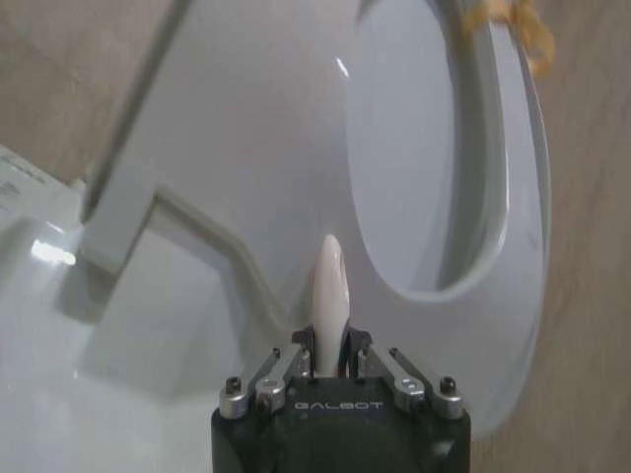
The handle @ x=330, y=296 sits 18.5 centimeters from the camera.
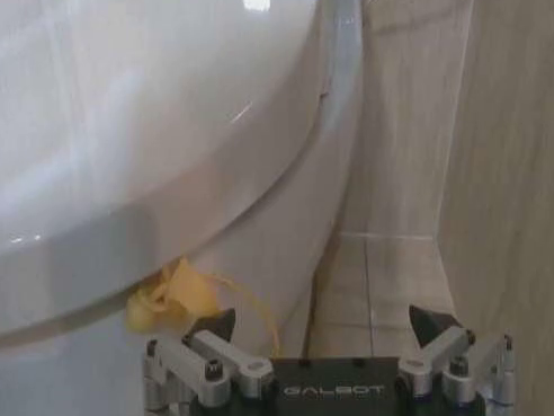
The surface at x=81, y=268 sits 19.4 centimeters from the camera.
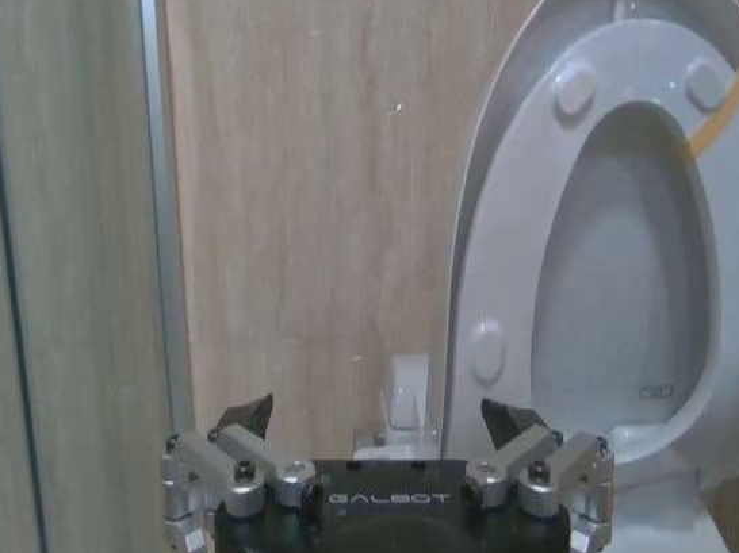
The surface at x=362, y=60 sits 80.2 centimeters from the camera.
